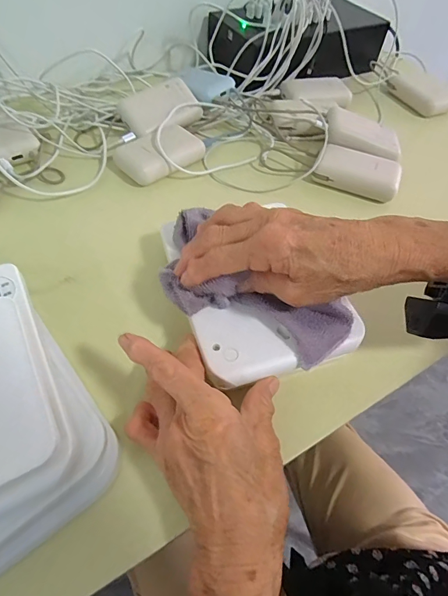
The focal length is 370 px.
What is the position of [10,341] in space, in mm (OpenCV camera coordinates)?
(-140, 28, 243)

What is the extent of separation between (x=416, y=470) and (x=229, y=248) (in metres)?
1.01

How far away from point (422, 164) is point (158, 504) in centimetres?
63.1

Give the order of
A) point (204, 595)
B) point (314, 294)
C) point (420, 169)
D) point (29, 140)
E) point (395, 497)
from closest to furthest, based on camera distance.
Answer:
point (204, 595) < point (314, 294) < point (29, 140) < point (395, 497) < point (420, 169)

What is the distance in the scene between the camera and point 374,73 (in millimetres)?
646

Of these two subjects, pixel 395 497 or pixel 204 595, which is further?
pixel 395 497

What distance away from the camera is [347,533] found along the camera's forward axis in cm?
48.3

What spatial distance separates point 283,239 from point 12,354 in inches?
7.53

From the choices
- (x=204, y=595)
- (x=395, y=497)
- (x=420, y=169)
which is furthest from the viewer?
(x=420, y=169)

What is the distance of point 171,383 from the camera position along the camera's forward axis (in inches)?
9.09

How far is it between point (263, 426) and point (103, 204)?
31.0cm

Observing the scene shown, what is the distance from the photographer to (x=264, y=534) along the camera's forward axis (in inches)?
7.91

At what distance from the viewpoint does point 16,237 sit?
14.92 inches

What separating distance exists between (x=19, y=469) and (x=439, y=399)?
1.17 metres

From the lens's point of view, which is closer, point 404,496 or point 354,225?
point 354,225

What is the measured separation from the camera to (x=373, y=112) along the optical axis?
0.61 metres

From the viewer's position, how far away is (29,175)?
0.43 meters

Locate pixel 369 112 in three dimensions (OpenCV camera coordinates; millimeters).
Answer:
(240, -306, 614)

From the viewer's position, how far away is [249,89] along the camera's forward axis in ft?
1.85

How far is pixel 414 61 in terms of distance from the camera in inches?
28.13

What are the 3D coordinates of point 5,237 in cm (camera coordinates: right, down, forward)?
(-22.2, -6.1, 37.7)

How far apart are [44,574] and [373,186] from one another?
0.47 m

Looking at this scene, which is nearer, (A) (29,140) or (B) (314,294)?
(B) (314,294)
